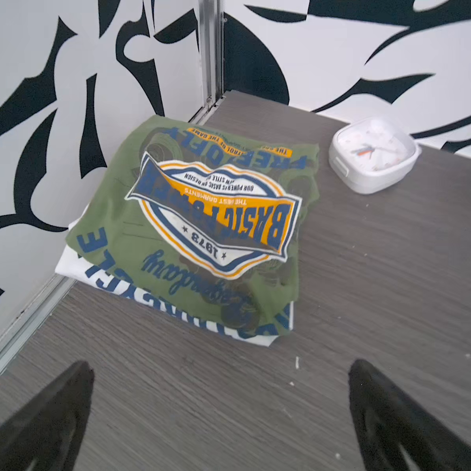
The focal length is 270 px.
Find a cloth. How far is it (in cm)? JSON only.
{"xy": [188, 226], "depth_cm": 27.5}
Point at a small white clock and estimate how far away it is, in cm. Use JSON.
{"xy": [375, 153], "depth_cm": 35.6}
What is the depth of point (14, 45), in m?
0.23
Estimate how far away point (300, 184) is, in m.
0.30
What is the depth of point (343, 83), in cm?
44.4
